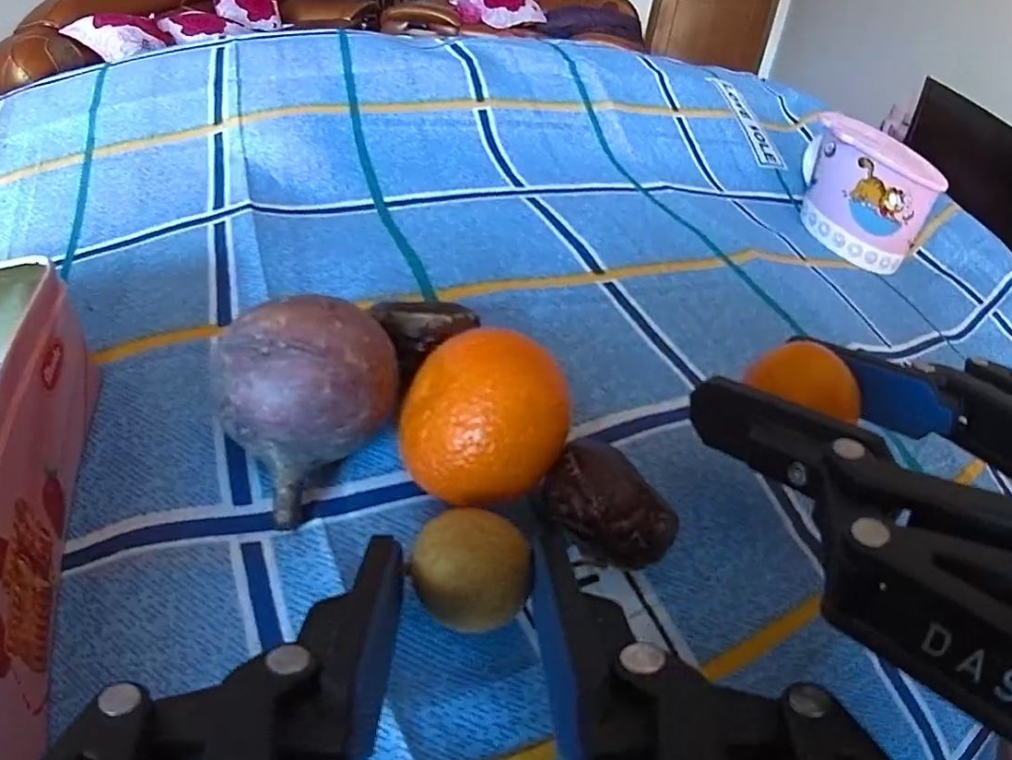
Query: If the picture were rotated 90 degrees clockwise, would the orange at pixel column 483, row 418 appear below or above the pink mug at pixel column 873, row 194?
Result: above
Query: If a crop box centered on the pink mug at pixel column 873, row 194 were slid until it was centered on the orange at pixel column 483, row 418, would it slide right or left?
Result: left
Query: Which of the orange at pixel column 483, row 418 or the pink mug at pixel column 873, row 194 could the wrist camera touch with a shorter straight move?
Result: the orange
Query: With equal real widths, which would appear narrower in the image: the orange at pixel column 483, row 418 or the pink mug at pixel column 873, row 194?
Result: the pink mug
